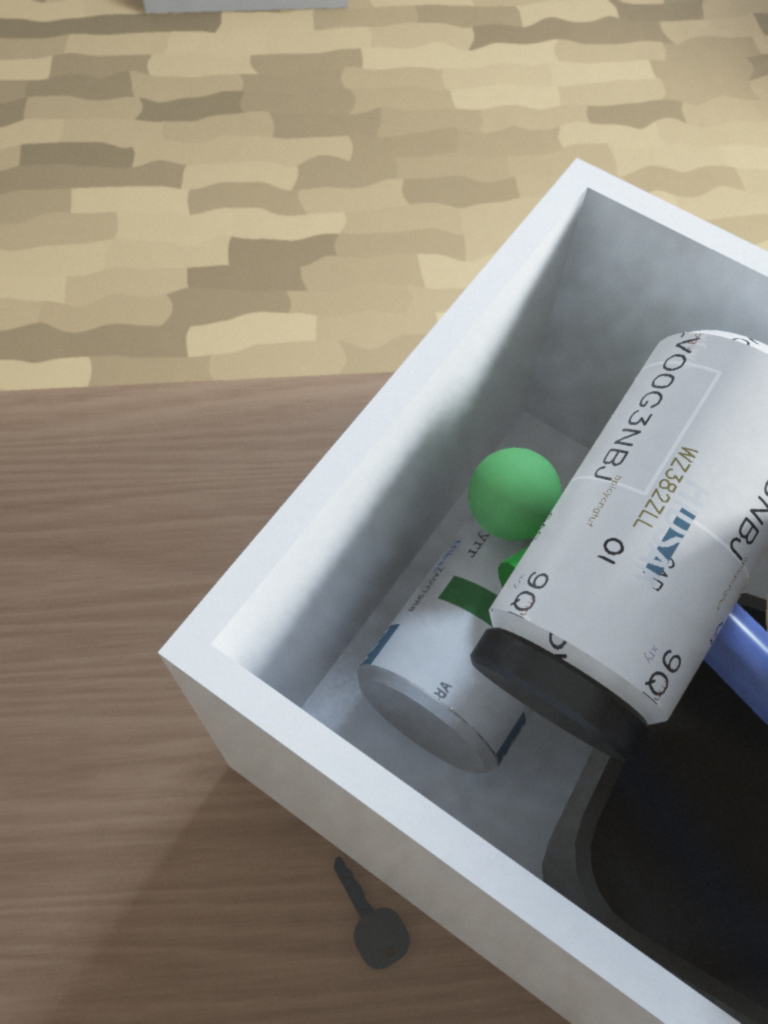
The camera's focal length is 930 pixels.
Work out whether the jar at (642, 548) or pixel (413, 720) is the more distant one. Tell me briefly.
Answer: Looks like pixel (413, 720).
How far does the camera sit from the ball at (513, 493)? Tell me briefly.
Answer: Close to 0.380 m.
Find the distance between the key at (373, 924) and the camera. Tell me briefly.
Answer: 0.406 m, roughly.
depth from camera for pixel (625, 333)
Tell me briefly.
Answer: Its depth is about 0.430 m.
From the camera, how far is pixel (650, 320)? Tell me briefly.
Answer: Maybe 0.414 m.
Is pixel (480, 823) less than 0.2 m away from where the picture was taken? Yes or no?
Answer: No.
